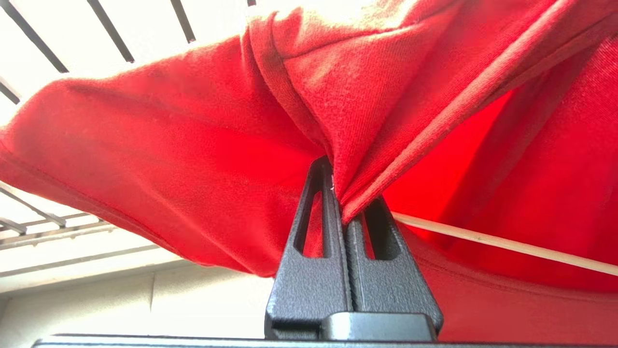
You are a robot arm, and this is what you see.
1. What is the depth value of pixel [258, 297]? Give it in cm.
I'd say 124.1 cm.
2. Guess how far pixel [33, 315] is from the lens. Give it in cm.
Somewhere near 128.9 cm.
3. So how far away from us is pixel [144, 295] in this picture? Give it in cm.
Pixel [144, 295] sits about 128.4 cm away.
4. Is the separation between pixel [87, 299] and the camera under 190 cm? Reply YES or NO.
YES
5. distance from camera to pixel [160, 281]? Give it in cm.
Around 131.0 cm.
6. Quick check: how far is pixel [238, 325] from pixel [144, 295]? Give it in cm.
It comes to 42.4 cm.
